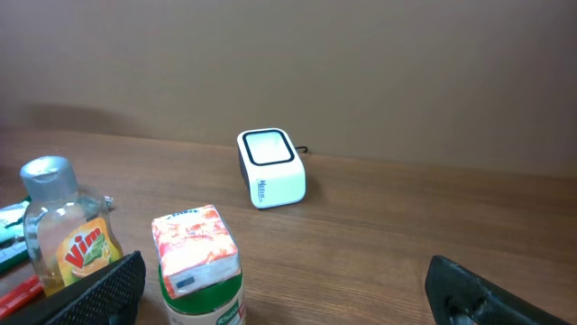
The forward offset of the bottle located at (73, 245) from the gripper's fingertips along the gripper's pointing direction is 4.3 in.
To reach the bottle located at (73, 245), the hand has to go left.
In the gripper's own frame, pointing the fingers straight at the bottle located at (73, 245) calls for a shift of 6.7 in to the left and 3.4 in down.
